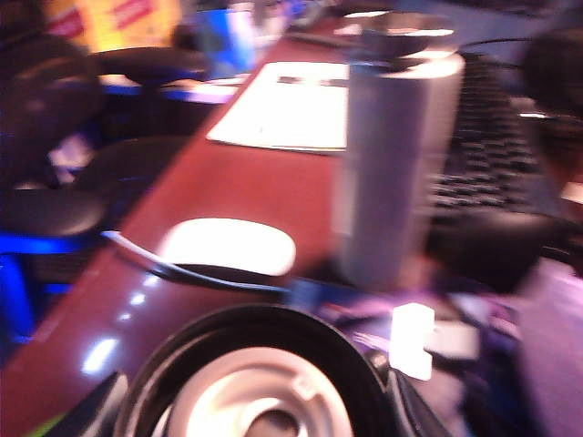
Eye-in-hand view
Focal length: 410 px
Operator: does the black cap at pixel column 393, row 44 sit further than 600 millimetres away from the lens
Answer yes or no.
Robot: No.
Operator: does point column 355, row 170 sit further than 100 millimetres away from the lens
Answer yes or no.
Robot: Yes.
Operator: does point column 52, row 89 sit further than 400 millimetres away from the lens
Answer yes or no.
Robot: Yes.
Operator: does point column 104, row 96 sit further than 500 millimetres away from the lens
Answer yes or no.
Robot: Yes.
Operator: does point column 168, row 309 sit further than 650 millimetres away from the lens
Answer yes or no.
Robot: No.
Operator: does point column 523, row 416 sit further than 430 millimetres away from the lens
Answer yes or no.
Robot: No.
